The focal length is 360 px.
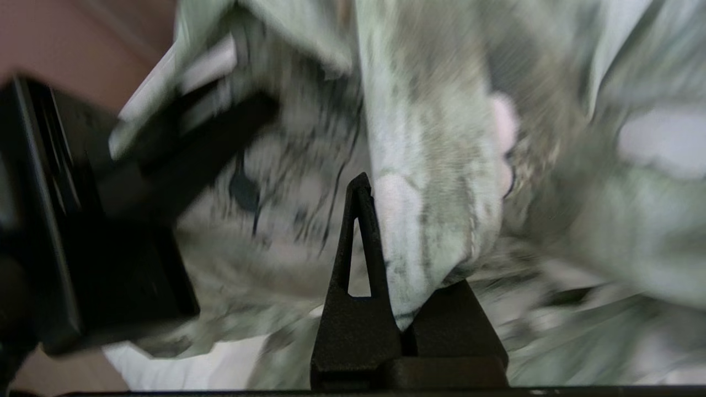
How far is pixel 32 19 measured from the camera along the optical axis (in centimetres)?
94.4

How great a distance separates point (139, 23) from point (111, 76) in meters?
0.203

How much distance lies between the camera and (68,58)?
3.354 ft

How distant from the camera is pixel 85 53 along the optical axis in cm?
105.6

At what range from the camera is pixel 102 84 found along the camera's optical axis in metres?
1.109

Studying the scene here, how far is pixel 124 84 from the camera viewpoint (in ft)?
3.806

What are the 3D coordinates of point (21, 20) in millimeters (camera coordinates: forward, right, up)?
(925, -863, 468)

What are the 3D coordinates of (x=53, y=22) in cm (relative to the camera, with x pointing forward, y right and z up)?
(97.9, -82.8, 49.1)

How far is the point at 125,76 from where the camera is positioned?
1158 mm

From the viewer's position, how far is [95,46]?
107.1 cm

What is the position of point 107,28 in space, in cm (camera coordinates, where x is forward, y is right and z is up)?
(109.0, -75.6, 52.9)

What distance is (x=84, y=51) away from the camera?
105.2 centimetres

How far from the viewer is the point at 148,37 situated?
1194 mm
